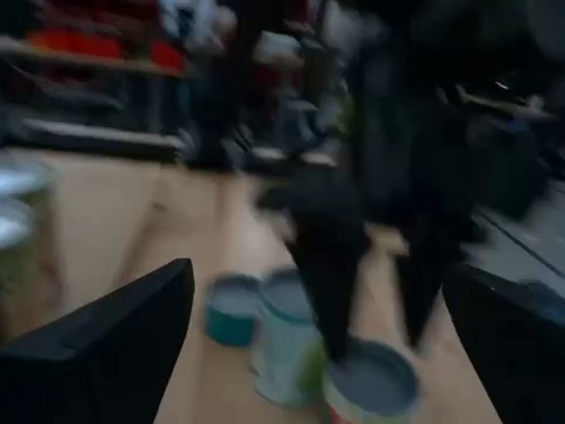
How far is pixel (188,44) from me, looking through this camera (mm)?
Maybe 2793 mm.

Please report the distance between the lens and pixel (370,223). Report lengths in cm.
The camera is 19.6 cm from pixel (370,223).

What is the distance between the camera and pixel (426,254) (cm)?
Depth: 26.0 cm.

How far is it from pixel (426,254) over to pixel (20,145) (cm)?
I get 73.9 cm.

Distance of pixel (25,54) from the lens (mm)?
The camera is 2924 mm from pixel (25,54).

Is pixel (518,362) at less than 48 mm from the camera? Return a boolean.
false

